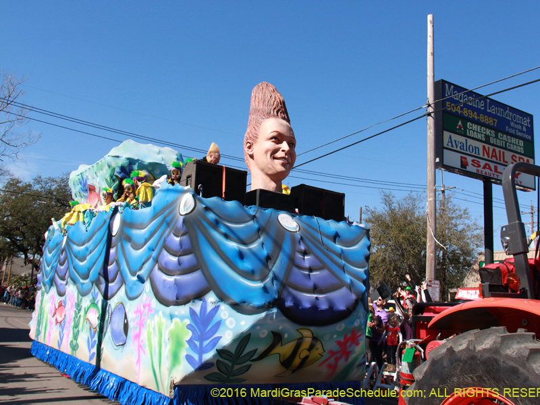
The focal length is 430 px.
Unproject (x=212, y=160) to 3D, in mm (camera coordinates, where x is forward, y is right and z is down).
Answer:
(7599, -1023, -736)

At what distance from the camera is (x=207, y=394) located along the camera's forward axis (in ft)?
14.4

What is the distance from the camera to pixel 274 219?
5047 mm

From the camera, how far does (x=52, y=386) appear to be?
6.89 metres

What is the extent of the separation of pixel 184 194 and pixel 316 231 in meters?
1.73

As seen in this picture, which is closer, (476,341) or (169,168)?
(476,341)

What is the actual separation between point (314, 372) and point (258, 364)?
826 millimetres

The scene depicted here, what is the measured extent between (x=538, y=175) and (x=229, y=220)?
294 centimetres

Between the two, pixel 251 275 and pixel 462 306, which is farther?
pixel 251 275

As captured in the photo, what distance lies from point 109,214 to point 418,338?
4.71 metres

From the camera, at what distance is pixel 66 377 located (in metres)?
7.56

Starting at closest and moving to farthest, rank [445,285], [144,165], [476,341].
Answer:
[476,341], [144,165], [445,285]

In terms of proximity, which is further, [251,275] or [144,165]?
[144,165]

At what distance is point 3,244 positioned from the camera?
32408 mm

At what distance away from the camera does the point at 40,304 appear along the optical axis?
9.60 m

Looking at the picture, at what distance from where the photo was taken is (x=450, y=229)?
24.4 meters

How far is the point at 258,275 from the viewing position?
15.1 feet

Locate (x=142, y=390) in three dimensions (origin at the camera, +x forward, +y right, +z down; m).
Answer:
(4.81, -1.43, 2.11)

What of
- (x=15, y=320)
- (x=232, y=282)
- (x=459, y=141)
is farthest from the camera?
(x=15, y=320)

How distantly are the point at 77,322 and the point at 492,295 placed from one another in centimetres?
633

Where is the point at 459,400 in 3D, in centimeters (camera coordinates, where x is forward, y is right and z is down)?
(265, 118, 123)

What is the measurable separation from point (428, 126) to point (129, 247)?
25.8 feet

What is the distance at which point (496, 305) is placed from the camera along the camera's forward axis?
9.33ft
